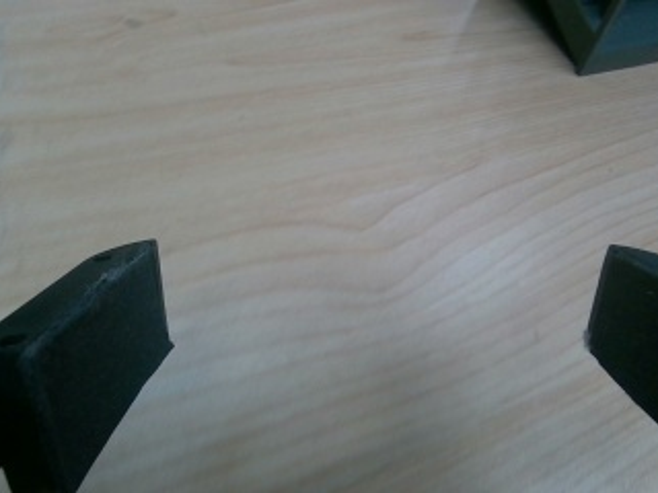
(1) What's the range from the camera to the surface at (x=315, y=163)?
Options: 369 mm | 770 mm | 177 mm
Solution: 177 mm
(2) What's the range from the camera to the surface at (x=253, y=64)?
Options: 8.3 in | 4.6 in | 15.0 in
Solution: 8.3 in
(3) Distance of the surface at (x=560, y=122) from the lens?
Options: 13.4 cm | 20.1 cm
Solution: 20.1 cm
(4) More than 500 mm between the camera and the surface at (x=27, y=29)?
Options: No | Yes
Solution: No
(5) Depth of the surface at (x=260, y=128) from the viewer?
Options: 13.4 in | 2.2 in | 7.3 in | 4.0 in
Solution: 7.3 in
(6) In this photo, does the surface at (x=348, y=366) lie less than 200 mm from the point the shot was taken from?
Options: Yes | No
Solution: Yes
